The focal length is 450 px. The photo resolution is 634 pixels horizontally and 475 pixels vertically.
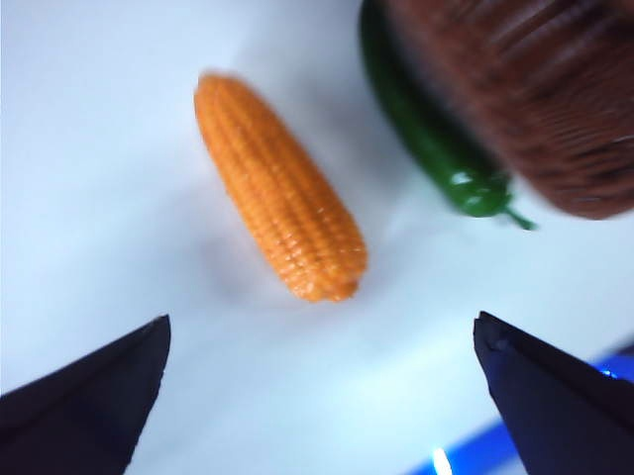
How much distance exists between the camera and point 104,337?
0.260m

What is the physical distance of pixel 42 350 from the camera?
261mm

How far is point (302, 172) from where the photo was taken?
21.2cm

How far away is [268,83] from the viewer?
274 mm

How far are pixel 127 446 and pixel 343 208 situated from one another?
0.512 ft

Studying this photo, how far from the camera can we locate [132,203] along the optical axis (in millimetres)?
269

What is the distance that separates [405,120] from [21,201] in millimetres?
230

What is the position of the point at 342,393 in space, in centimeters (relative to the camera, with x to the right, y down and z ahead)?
(1.0, 8.9, 25.7)

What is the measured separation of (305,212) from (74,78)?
183 millimetres

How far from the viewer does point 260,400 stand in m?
0.257

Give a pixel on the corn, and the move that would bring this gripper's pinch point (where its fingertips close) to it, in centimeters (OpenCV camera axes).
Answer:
(279, 187), offset (-2.1, -5.0, 7.4)

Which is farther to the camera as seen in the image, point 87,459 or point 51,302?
point 51,302

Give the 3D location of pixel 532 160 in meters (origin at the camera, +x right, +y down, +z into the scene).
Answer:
(0.084, -0.031, 0.182)

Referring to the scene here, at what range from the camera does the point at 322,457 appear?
25.4cm

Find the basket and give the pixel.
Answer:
[525, 94]

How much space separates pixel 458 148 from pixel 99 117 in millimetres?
211

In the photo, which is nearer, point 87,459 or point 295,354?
point 87,459

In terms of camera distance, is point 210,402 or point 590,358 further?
point 590,358

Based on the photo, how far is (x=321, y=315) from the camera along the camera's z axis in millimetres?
261

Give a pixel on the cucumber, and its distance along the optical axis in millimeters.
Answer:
(425, 135), 236 millimeters
